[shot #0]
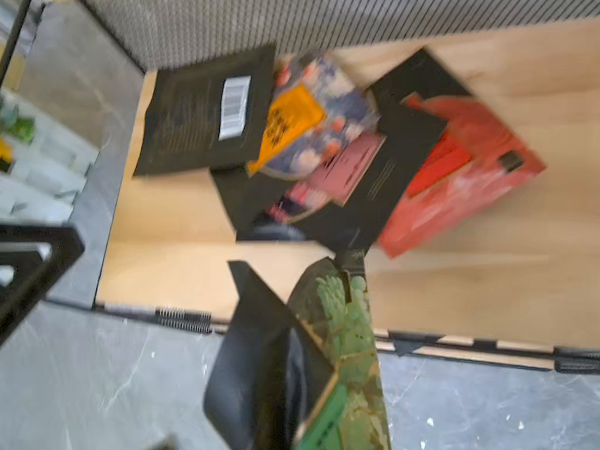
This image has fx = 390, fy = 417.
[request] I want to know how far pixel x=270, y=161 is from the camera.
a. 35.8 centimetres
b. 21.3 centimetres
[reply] b. 21.3 centimetres
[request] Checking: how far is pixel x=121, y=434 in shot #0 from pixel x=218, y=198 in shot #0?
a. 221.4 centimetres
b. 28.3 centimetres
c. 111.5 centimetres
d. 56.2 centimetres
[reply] b. 28.3 centimetres
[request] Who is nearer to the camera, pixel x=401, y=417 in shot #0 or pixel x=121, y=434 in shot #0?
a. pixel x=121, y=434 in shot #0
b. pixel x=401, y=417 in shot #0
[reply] b. pixel x=401, y=417 in shot #0
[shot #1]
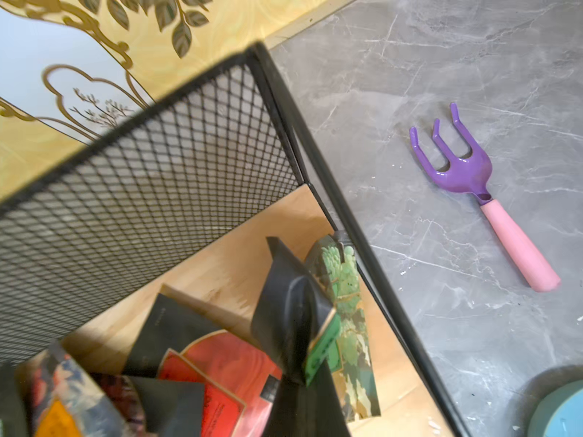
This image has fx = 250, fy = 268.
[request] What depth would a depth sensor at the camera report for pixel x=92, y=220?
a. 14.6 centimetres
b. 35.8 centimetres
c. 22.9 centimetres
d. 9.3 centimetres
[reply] d. 9.3 centimetres
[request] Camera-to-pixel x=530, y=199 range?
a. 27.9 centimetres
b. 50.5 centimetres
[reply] a. 27.9 centimetres
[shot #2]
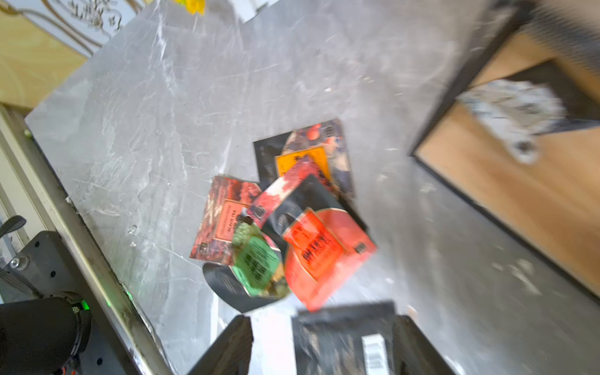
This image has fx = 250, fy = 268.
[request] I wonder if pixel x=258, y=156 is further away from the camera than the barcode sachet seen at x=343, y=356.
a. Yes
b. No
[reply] a. Yes
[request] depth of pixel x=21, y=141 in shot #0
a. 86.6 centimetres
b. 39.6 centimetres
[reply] b. 39.6 centimetres
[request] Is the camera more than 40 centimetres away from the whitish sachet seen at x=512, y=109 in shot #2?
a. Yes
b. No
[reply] b. No
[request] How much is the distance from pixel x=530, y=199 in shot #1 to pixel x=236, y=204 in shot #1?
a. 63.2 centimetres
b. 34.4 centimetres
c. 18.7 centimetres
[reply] b. 34.4 centimetres
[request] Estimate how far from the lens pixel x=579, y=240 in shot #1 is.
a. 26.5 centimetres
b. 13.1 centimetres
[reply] a. 26.5 centimetres
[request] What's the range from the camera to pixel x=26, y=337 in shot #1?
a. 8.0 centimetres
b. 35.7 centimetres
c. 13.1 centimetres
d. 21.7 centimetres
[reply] c. 13.1 centimetres
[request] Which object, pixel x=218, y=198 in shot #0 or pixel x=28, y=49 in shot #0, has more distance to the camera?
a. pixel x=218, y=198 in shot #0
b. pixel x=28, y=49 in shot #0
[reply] b. pixel x=28, y=49 in shot #0
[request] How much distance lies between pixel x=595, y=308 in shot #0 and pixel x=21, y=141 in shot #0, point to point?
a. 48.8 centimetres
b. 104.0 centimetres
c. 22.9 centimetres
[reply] a. 48.8 centimetres
